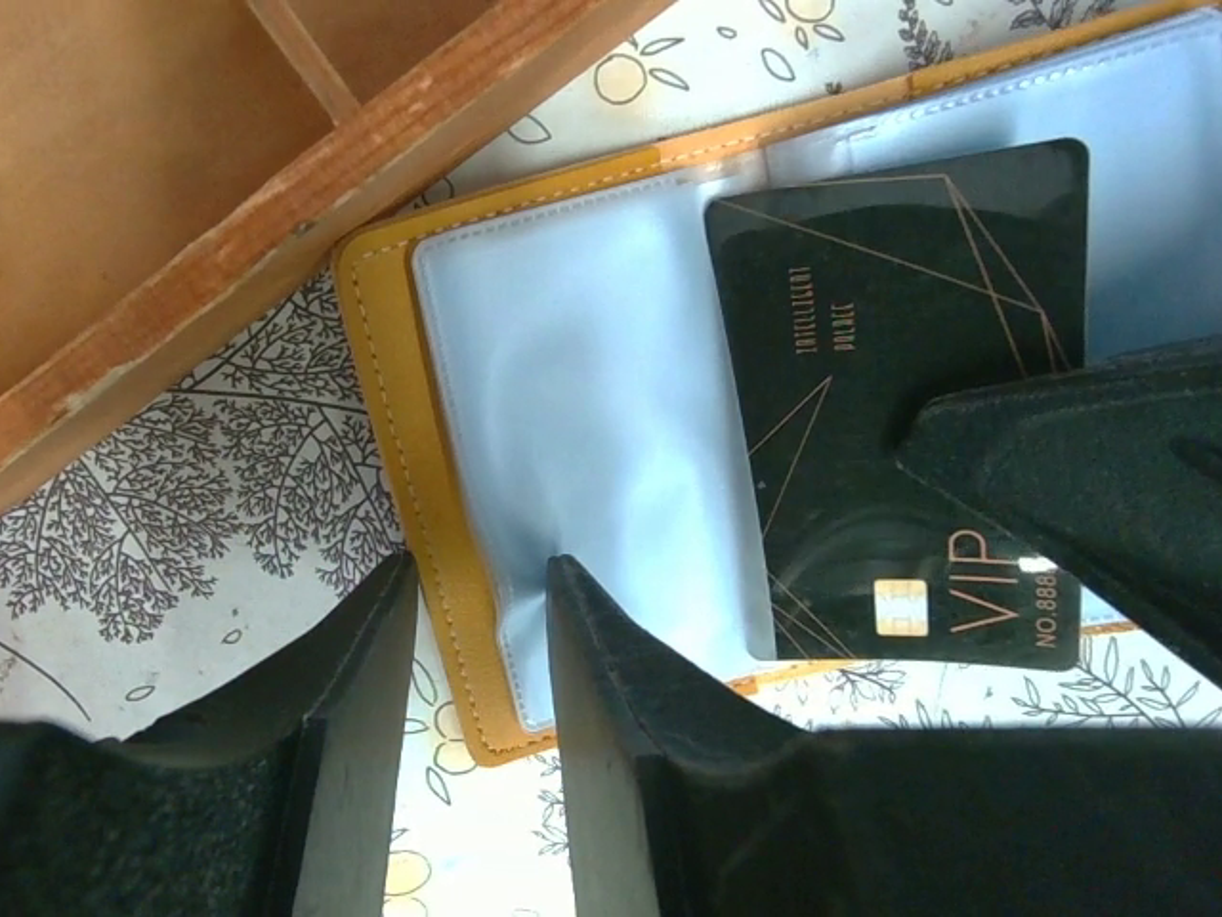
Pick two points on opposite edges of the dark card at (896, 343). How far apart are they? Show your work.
Actual size ≈ 8.2 cm
Edge pixels: (896, 170), (896, 658)
Size in pixels = 658 - 170 = 488 px
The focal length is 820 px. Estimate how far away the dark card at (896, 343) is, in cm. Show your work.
Depth = focal length · actual size / size in pixels = 820 · 8.2 / 488 = 13.8 cm
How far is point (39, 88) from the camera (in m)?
0.127
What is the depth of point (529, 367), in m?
0.139
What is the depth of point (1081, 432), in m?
0.114
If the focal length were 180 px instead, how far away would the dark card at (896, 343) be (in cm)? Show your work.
Depth = focal length · actual size / size in pixels = 180 · 8.2 / 488 = 3.0 cm
